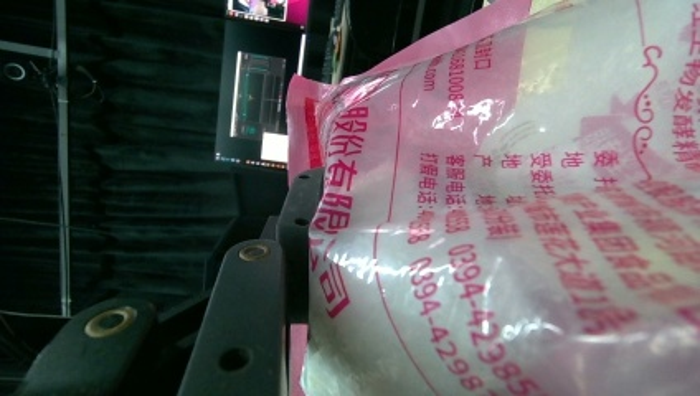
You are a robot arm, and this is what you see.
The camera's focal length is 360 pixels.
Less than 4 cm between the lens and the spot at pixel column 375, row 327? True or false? false
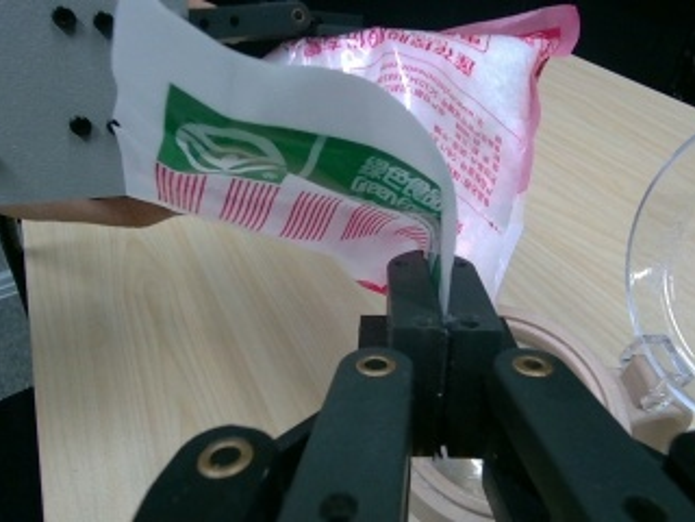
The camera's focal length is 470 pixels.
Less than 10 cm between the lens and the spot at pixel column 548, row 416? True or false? true
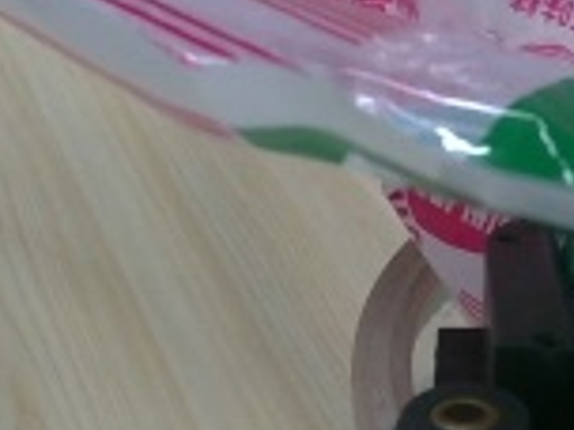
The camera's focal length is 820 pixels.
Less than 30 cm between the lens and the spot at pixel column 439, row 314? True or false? true
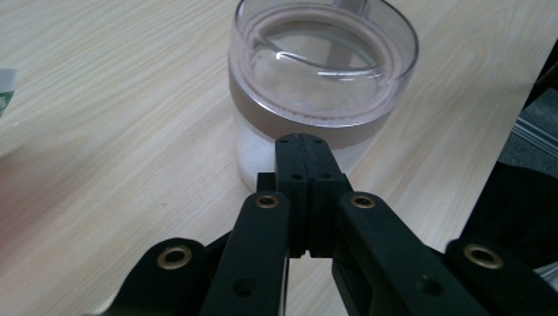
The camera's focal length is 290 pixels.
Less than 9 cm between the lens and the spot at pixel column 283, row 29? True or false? false
